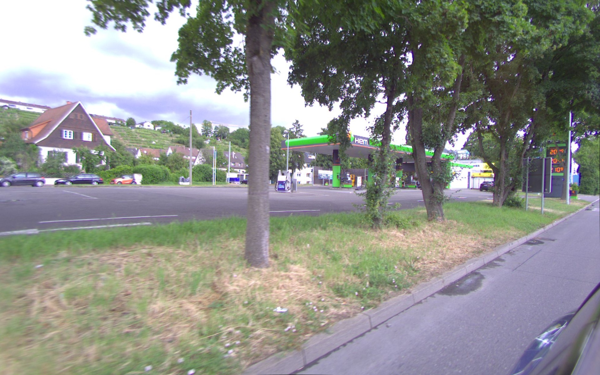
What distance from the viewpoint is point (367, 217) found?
7523 millimetres

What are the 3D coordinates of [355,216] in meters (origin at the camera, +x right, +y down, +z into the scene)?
(1.66, 0.87, 8.58)

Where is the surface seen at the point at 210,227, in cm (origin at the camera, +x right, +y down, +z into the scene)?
(-156, 77, 568)

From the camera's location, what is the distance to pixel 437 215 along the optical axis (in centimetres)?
924

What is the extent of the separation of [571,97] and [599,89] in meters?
4.83

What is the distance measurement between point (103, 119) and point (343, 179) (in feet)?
133

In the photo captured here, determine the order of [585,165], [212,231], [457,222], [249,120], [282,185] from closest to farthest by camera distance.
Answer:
[249,120] → [212,231] → [457,222] → [282,185] → [585,165]

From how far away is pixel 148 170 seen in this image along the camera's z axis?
150 feet

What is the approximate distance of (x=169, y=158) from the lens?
6559 centimetres

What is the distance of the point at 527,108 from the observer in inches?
657

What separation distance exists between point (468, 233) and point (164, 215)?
8.29 metres

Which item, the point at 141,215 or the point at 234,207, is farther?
the point at 234,207

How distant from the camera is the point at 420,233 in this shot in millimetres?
7373

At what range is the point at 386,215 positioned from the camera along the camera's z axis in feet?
28.4

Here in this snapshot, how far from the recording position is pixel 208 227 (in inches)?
224

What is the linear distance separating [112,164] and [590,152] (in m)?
100

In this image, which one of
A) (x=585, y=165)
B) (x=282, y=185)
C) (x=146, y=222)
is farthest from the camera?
(x=585, y=165)

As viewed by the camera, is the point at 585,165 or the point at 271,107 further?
the point at 585,165

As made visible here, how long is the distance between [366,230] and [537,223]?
7531 mm

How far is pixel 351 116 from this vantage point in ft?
26.6

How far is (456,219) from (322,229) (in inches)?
215

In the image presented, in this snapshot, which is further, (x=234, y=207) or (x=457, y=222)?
(x=234, y=207)

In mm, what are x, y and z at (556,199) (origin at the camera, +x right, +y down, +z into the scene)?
(21553, 1210, 25637)
